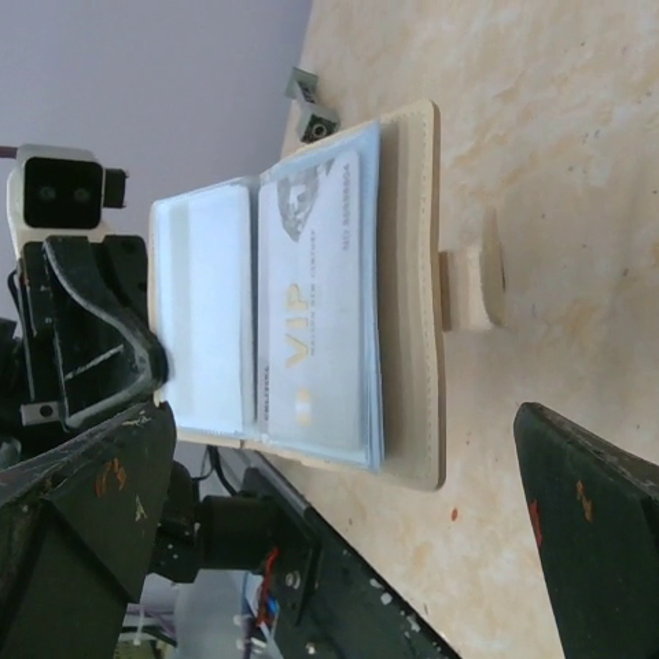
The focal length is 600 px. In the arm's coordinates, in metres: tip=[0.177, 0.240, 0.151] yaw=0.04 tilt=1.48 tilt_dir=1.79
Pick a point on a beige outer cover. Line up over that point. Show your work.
Beige outer cover: pixel (409, 309)
Spot straight below the gripper: (427, 431)
Offset right in the image ≈ 0.009 m, ignoring height (the point only appears left of the landing spot because of the viewpoint)
Offset up in the image ≈ 0.031 m
Image right, in the arm's axes = (cos(yaw), sin(yaw)) = (cos(0.04), sin(0.04)) = (0.999, 0.040)
Image up, in the arm's axes = (-sin(yaw), cos(yaw)) = (-0.040, 0.999)
Move = offset right × image right + offset up × image up = 0.009 × (0.999, 0.040) + 0.031 × (-0.040, 0.999) = (0.008, 0.031) m
New position = tip + move = (0.177, 0.240) + (0.008, 0.031) = (0.185, 0.271) m
Length of the move = √(0.008² + 0.031²) = 0.032 m
Lined up before moving (within 0.02 m)? 0.032 ≥ 0.02, so no
